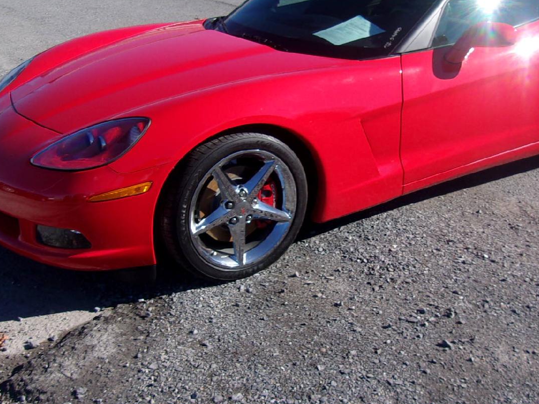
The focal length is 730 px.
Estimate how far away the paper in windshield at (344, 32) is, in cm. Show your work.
Edges: (313, 34), (384, 31)
Physical span ~ 36.4 cm
Span in the image = sqrt((384 - 313)**2 + (34 - 31)**2) = 71 px
Distance from the camera = focal length * physical span / span in the image = 730 * 36.4 / 71 = 374.3 cm
